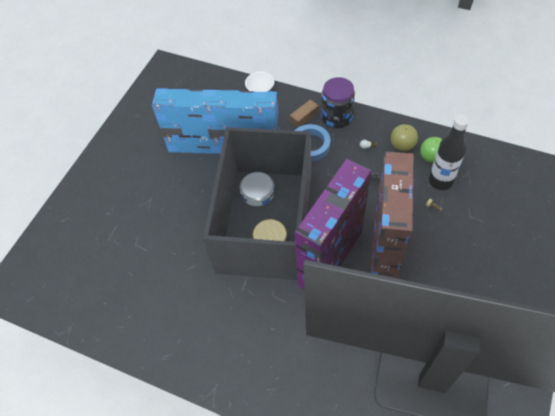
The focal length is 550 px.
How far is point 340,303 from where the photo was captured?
925 mm

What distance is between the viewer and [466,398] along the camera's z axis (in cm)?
110.4

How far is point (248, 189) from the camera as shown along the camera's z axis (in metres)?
1.364

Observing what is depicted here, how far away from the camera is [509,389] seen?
1118mm

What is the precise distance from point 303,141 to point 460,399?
2.126ft

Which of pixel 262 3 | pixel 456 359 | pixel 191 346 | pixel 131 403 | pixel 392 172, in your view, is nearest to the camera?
pixel 456 359

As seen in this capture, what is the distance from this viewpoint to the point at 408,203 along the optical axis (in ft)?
3.425

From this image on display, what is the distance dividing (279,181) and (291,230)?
14.6 centimetres

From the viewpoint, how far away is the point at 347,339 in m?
1.065

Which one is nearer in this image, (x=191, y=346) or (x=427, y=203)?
(x=191, y=346)

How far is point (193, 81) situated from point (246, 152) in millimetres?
388

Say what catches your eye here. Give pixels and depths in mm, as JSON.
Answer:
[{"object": "box", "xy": [334, 219], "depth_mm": 1053}, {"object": "jar", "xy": [337, 102], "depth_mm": 1410}, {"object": "monitor", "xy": [431, 338], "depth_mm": 953}, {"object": "bottle", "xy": [449, 155], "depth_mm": 1259}]

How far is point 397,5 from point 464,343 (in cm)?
213.7

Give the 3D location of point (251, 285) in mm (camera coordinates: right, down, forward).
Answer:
(-61, 178, 1270)

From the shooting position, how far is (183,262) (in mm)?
1311

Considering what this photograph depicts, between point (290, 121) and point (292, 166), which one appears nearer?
point (292, 166)

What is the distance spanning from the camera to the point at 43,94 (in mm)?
2466

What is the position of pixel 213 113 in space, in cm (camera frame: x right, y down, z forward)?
(-15.4, -22.8, 133.9)
